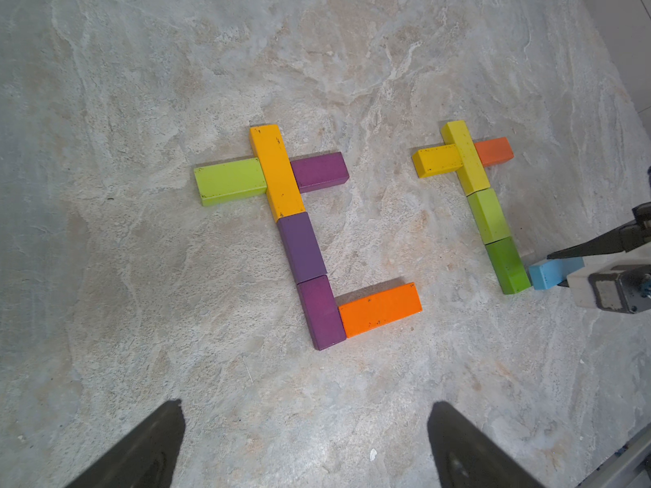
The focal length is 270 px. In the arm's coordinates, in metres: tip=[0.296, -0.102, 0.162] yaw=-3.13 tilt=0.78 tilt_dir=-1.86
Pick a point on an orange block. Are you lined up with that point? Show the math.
Orange block: at (385, 307)
Going straight down, the gripper lands at: (260, 367)
Error right in the picture ≈ 0.114 m
Error up in the picture ≈ 0.048 m
Picture right, in the arm's axes = (cos(yaw), sin(yaw)) = (cos(-3.13), sin(-3.13)) = (-1.000, -0.012)
Picture up, in the arm's axes = (-sin(yaw), cos(yaw)) = (0.012, -1.000)
Move = error right × picture right + error up × picture up = 0.114 × (-1.000, -0.012) + 0.048 × (0.012, -1.000) = (-0.113, -0.049) m
New position = tip + move = (0.296, -0.102) + (-0.113, -0.049) = (0.183, -0.151) m
Distance to move = √((-0.113)² + (-0.049)²) = 0.123 m
Lined up (within 0.02 m)? 0.123 ≥ 0.02, so no
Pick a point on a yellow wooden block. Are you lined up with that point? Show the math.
Yellow wooden block: at (434, 160)
Going straight down, the gripper lands at: (260, 367)
Error right in the picture ≈ 0.189 m
Error up in the picture ≈ 0.209 m
Picture right, in the arm's axes = (cos(yaw), sin(yaw)) = (cos(-3.13), sin(-3.13)) = (-1.000, -0.012)
Picture up, in the arm's axes = (-sin(yaw), cos(yaw)) = (0.012, -1.000)
Move = error right × picture right + error up × picture up = 0.189 × (-1.000, -0.012) + 0.209 × (0.012, -1.000) = (-0.186, -0.211) m
New position = tip + move = (0.296, -0.102) + (-0.186, -0.211) = (0.110, -0.313) m
Distance to move = √((-0.186)² + (-0.211)²) = 0.281 m
Lined up (within 0.02 m)? 0.281 ≥ 0.02, so no
